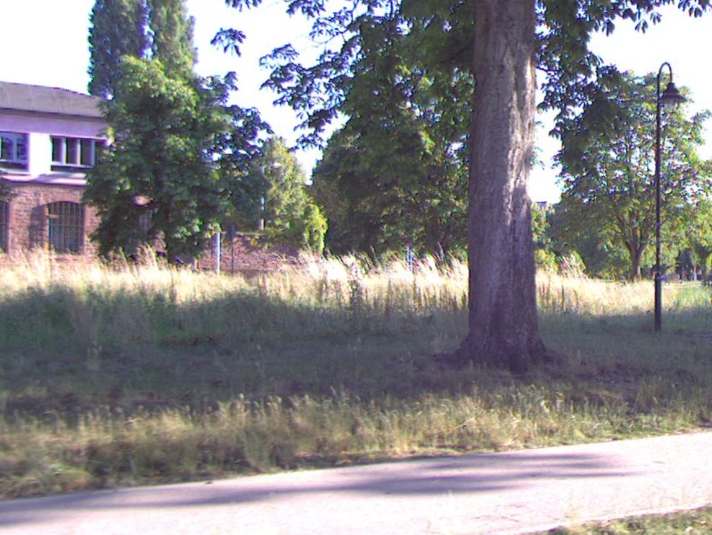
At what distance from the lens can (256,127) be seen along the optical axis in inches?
1324

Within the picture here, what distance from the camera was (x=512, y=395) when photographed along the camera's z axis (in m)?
8.00

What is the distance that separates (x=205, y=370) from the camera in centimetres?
1027

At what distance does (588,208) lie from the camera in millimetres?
36526

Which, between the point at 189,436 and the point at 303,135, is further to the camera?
the point at 303,135

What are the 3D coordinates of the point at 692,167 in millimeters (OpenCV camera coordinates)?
(14429, -4146, 35632)

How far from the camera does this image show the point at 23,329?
44.9 feet

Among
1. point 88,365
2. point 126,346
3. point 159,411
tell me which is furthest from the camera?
point 126,346

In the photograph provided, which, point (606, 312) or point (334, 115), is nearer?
point (334, 115)

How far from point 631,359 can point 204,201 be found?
22.9 meters

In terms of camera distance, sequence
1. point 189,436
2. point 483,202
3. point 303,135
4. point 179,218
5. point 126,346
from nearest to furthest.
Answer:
1. point 189,436
2. point 483,202
3. point 303,135
4. point 126,346
5. point 179,218

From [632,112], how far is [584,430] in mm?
32341

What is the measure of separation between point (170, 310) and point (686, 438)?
32.1 feet

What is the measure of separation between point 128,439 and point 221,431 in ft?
2.11

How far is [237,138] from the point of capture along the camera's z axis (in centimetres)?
3407

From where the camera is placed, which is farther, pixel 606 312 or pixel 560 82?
pixel 606 312

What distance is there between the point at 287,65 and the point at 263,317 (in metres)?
5.92

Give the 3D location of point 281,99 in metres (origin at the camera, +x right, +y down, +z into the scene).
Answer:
(-0.92, -2.12, 11.97)

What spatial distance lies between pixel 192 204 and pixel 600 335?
1932 centimetres

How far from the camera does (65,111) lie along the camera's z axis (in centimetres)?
4545

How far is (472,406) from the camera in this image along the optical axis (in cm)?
765

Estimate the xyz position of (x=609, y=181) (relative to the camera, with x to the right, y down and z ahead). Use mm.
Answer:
(10954, -3607, 36445)

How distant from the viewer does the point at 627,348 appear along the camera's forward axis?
1166cm
